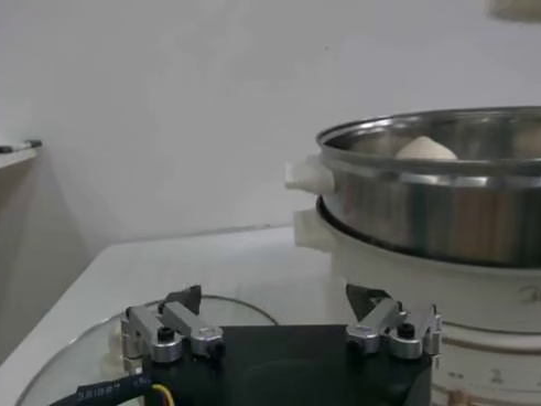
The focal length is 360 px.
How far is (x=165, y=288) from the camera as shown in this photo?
21.32 inches

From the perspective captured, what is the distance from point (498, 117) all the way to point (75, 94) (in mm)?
656

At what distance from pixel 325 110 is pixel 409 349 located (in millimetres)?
556

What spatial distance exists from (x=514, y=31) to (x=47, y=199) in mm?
890

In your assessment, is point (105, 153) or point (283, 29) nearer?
point (283, 29)

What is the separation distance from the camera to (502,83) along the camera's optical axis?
0.65m

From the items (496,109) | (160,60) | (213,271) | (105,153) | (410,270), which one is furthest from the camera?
(105,153)

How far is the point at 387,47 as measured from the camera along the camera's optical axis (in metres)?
0.62

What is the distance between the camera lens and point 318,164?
13.74 inches

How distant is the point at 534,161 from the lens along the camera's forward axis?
22.1cm

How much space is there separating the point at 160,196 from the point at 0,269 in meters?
0.38

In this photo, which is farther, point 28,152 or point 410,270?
point 28,152

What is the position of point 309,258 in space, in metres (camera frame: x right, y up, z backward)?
(0.062, -0.090, -0.590)

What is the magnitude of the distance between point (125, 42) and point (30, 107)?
0.699 feet

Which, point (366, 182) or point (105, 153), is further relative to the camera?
point (105, 153)

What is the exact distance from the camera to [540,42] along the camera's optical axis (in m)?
0.63

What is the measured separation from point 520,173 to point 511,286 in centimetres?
8.1

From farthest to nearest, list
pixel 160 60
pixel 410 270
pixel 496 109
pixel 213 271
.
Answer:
1. pixel 160 60
2. pixel 213 271
3. pixel 496 109
4. pixel 410 270

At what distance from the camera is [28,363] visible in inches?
16.05

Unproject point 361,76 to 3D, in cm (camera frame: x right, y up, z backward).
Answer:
(15.9, 22.0, -63.9)

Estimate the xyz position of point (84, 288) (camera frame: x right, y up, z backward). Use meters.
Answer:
(-0.296, -0.135, -0.559)

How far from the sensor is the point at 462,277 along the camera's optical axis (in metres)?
0.26

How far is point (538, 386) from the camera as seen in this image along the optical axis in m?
0.27
